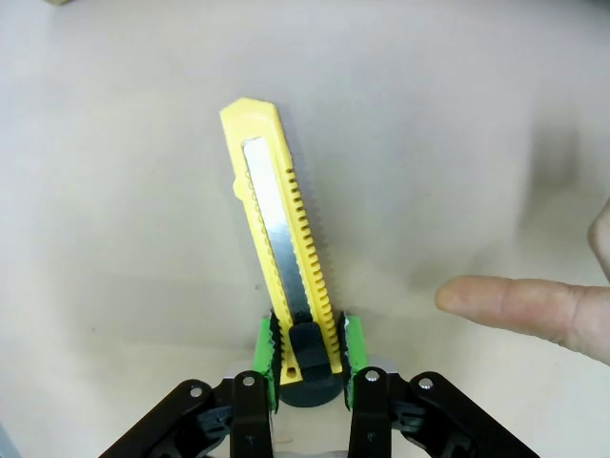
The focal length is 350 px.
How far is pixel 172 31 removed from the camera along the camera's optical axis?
0.418ft

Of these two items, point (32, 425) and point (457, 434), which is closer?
point (457, 434)

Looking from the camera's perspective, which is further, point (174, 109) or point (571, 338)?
point (174, 109)

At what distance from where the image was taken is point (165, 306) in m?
0.159

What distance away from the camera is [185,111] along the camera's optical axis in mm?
136

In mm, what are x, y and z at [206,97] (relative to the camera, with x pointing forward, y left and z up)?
(135, 42, 59)

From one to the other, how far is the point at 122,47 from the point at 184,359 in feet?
0.517

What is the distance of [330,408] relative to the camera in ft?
0.558

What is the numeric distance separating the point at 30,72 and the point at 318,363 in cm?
21.0

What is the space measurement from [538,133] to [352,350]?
12.9cm

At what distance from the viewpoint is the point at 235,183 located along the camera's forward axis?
0.406ft

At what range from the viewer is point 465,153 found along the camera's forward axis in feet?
0.447

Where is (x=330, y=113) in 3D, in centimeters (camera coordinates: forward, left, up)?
(13.5, -1.0, 5.0)

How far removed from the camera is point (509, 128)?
0.132 m

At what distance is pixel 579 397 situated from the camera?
0.552 feet

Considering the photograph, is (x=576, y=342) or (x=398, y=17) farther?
(x=398, y=17)

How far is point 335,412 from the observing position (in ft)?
0.560

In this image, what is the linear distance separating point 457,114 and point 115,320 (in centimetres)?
19.4

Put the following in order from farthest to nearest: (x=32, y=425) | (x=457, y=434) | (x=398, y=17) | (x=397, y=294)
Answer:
1. (x=32, y=425)
2. (x=397, y=294)
3. (x=398, y=17)
4. (x=457, y=434)

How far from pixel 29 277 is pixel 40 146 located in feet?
0.256

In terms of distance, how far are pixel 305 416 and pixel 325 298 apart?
8.3cm

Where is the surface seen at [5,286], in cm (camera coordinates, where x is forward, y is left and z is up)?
(16.3, 19.4, -3.2)

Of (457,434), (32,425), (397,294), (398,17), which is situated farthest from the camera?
(32,425)
